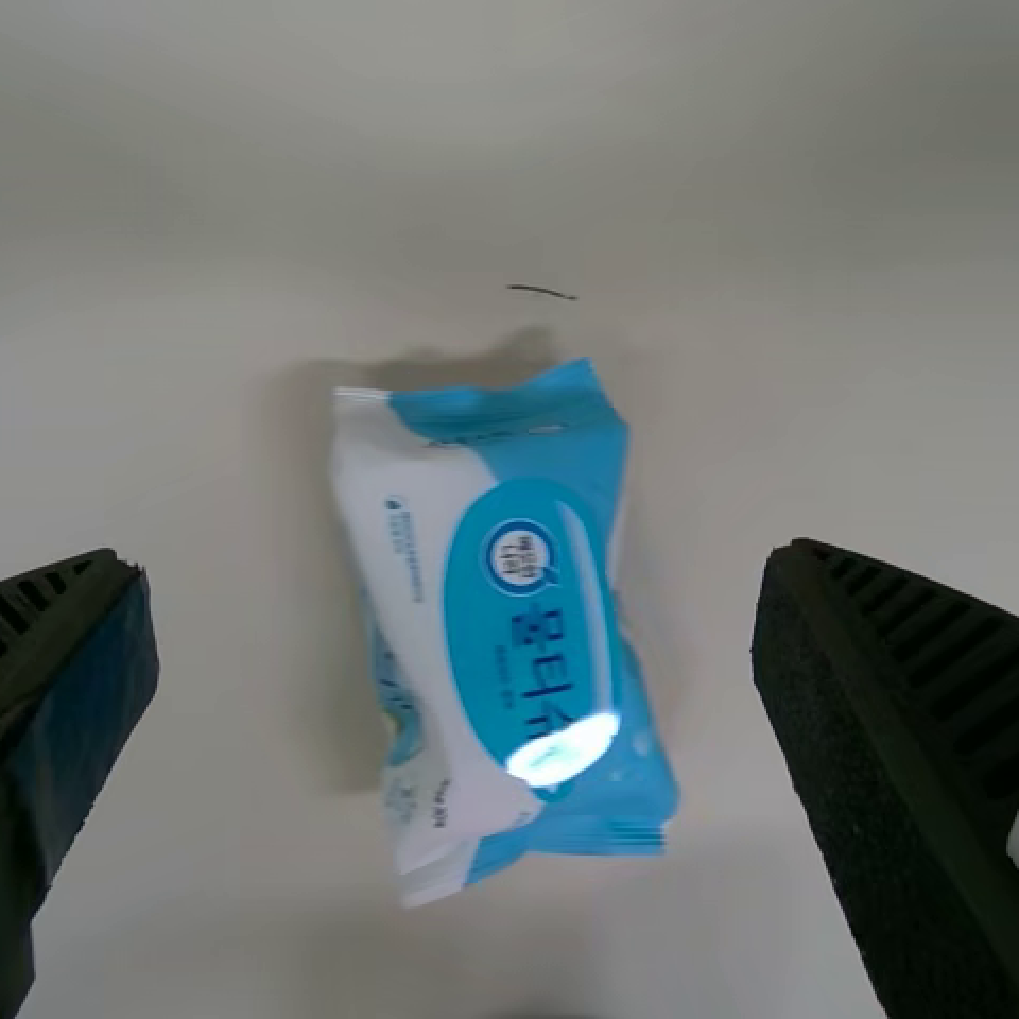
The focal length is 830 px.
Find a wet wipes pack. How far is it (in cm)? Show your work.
Position in the image: (476, 493)
Endpoints: (471, 388), (533, 849)
Span in pixels = sqrt((533 - 471)^2 + (849 - 388)^2) = 465 px
True span: about 13.2 cm
Distance from the camera = focal length * true span / span in pixels = 830 * 13.2 / 465 = 23.6 cm
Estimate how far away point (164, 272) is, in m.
0.238
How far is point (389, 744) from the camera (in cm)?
25.6
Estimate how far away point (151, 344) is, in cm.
23.8
